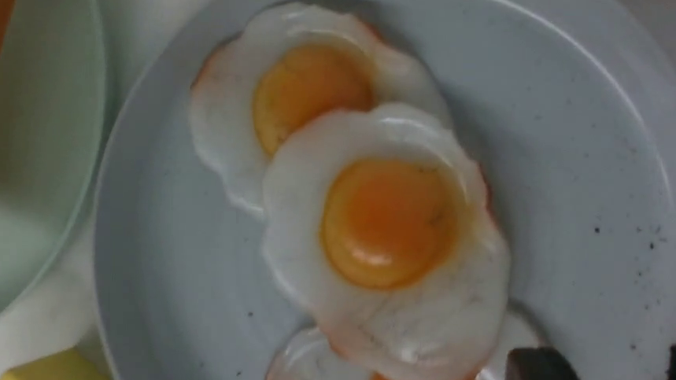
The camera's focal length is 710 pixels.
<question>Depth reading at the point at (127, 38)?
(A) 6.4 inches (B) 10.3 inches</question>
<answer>(B) 10.3 inches</answer>
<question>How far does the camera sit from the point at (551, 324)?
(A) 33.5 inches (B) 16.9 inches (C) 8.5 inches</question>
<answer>(C) 8.5 inches</answer>
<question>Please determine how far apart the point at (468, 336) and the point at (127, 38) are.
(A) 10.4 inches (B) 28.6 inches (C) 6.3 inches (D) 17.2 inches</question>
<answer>(C) 6.3 inches</answer>
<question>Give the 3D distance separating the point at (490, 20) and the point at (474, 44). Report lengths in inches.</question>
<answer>0.3 inches.</answer>
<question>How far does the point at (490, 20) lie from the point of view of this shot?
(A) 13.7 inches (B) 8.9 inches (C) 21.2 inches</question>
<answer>(B) 8.9 inches</answer>
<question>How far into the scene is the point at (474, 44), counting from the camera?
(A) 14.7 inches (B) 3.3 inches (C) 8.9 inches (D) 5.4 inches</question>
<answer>(C) 8.9 inches</answer>
